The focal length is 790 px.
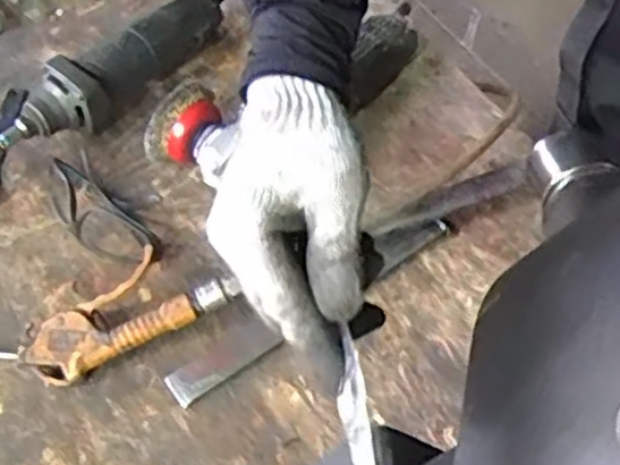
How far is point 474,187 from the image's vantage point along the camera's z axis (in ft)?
2.26

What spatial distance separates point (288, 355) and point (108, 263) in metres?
0.18

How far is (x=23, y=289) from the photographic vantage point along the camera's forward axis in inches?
25.90

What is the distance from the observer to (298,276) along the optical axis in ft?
1.19

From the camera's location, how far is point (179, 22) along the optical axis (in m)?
0.77

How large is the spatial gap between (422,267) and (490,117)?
0.18m

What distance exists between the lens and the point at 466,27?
62.00 inches

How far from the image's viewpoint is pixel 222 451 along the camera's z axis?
1.902ft

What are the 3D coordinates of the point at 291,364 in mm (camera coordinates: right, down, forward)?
(-15, 102, 623)

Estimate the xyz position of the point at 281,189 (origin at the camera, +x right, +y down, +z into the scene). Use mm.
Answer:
(-14, -20, 369)

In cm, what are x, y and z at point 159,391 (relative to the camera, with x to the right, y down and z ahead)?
(-11.6, 12.0, 60.4)

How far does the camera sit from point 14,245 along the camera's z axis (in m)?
0.68

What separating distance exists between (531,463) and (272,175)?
0.17 meters

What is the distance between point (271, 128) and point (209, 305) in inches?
10.54

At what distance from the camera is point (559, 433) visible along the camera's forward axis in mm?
366

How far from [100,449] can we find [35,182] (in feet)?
0.88

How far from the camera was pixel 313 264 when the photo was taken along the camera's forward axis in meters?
0.36

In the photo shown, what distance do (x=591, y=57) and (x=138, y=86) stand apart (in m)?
0.41
